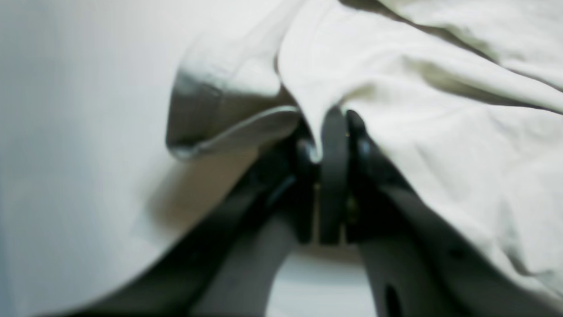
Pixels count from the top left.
So how far away from us is the spot at column 153, row 44 in this picture, in meters?
=> about 0.232 m
What is the true 3D distance from the spot at column 386, row 267 to the spot at column 108, row 265, in meters?
=> about 0.182 m
Who is nearer to the camera, the spot at column 43, row 71 or the spot at column 386, row 267?
=> the spot at column 386, row 267
Say which is more distant from the camera: the spot at column 108, row 265 or the spot at column 189, row 308.
=> the spot at column 108, row 265
